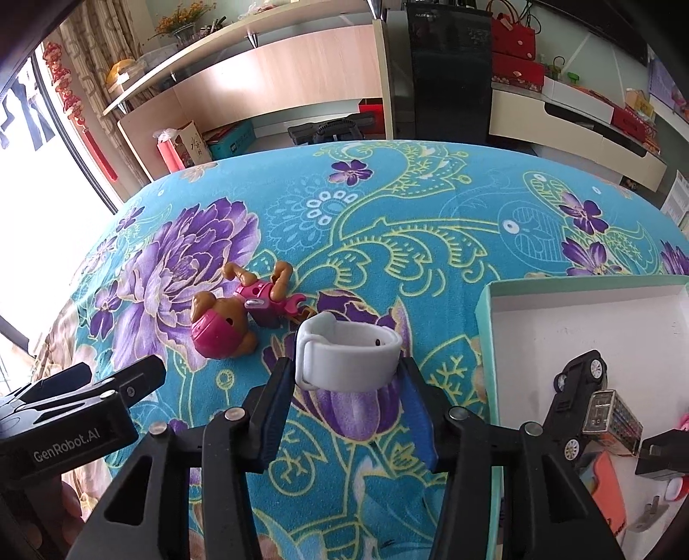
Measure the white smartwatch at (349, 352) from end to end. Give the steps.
Real size ≈ 4.5 cm
Edge pixels: (296, 349), (399, 355)
Size in pixels = √((399 − 296)² + (355 − 349)²) = 103 px
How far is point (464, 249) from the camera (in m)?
0.18
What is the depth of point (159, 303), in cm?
20.0
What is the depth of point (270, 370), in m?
0.15
